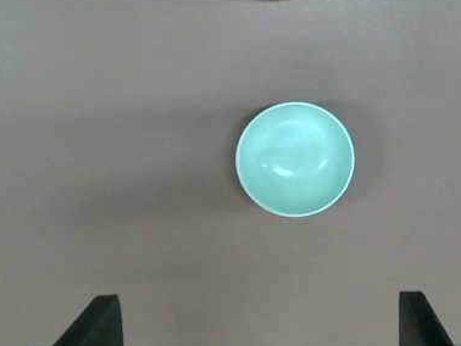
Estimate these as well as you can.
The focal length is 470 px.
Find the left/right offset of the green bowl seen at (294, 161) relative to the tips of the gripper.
Right: 1.8 cm.
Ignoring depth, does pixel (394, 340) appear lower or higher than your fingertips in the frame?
Lower.
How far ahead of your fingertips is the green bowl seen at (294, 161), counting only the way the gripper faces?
42.2 cm.
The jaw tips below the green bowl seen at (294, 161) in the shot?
Yes.
